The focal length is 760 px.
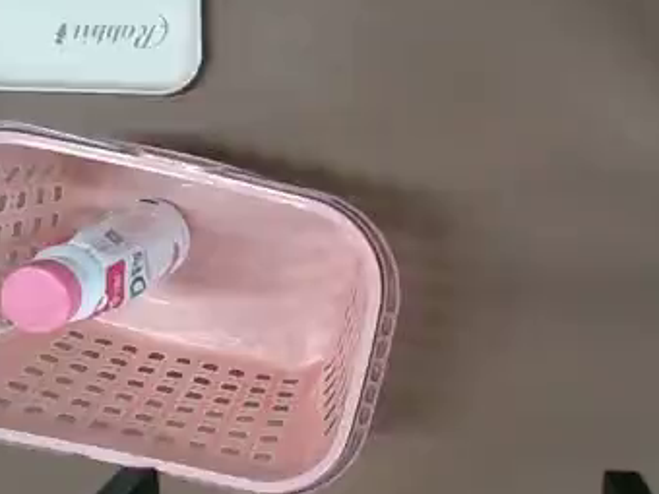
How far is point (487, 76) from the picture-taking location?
59.1 centimetres

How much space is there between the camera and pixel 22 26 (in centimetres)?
61.5

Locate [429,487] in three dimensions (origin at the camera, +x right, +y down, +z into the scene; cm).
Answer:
(8.9, 21.2, 66.0)

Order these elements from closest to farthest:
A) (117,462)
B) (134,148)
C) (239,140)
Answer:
(134,148), (117,462), (239,140)

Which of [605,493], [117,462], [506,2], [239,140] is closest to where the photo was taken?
[605,493]

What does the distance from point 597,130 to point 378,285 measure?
26.3 centimetres

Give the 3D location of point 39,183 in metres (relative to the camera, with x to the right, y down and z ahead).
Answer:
(-0.211, -0.047, 0.582)

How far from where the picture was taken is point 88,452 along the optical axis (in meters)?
0.501

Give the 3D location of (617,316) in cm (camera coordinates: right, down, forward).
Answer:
(24.5, 6.0, 61.7)

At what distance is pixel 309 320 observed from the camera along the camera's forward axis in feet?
2.072

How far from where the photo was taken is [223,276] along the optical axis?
2.073 feet

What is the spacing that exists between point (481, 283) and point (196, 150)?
0.257 metres

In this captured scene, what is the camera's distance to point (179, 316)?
2.108ft

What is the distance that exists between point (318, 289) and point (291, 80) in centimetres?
17.0

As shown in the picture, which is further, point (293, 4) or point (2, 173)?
point (293, 4)

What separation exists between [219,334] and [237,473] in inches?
6.76

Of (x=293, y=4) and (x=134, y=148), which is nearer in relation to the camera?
(x=134, y=148)

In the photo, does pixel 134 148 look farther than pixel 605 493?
Yes

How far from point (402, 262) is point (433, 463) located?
18.3cm

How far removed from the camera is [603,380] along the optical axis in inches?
24.72

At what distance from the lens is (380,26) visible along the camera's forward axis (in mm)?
592

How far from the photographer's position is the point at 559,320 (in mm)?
622

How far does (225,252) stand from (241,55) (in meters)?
0.158
